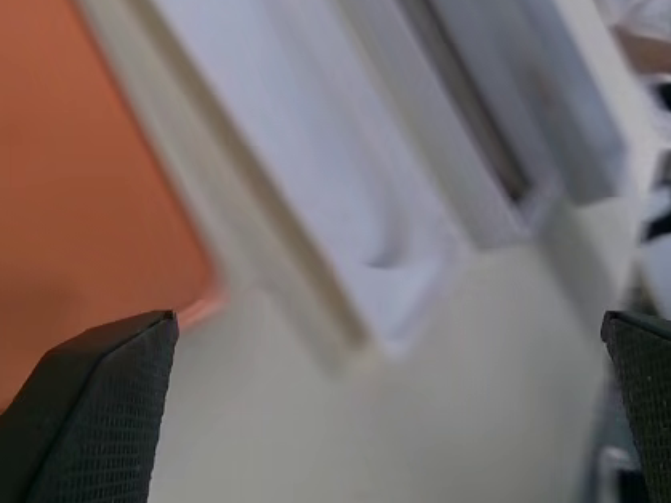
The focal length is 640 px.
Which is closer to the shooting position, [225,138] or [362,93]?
[225,138]

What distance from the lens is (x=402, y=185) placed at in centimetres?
28.1

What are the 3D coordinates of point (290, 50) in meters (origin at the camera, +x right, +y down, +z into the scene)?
(-0.018, -0.079, 0.250)

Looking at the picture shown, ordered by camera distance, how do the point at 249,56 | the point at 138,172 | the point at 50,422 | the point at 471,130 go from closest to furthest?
the point at 50,422
the point at 138,172
the point at 249,56
the point at 471,130

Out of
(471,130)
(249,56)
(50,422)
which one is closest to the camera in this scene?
(50,422)

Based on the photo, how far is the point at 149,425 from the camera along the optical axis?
0.289 feet

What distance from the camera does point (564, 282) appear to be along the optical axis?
0.394m

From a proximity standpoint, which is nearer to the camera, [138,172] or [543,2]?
[138,172]

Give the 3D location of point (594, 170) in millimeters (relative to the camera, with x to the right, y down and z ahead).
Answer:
(173, -54, 422)

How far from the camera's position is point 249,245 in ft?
0.644

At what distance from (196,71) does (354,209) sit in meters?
0.078

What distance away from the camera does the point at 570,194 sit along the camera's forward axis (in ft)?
1.445

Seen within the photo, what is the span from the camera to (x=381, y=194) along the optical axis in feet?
0.865

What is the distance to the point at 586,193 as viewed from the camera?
1.410 ft

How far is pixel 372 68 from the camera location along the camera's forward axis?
0.294m

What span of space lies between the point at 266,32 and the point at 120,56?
73mm

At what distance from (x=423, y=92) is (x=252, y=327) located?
0.166 meters

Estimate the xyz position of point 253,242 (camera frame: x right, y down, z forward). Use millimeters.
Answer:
(-25, -3, 198)

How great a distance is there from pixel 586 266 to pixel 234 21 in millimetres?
310

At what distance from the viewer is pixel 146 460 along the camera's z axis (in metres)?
0.086

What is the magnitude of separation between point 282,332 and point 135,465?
0.115 m

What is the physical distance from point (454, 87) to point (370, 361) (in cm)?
19.9

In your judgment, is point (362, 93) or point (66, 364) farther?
point (362, 93)
